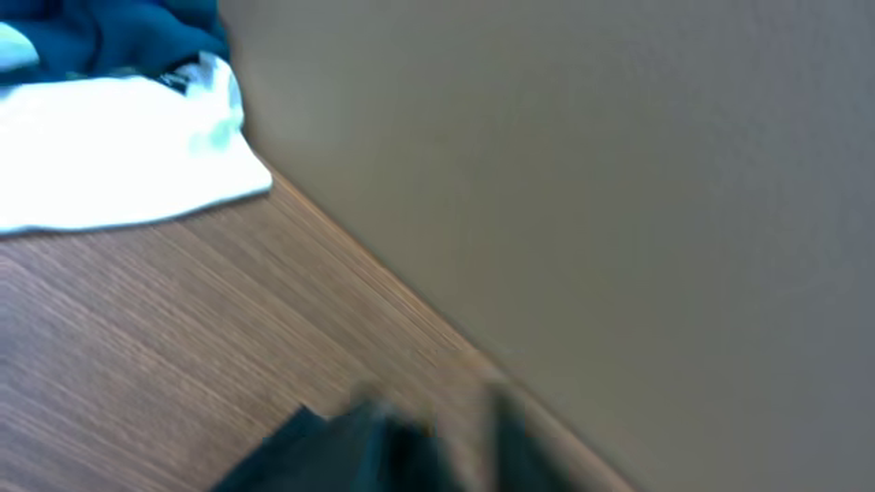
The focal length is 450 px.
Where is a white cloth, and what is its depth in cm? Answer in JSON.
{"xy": [126, 152], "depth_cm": 24.6}
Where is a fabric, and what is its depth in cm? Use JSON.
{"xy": [96, 38], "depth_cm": 23.8}
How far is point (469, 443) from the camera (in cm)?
32.8
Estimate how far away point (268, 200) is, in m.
0.331
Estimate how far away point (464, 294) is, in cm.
37.5
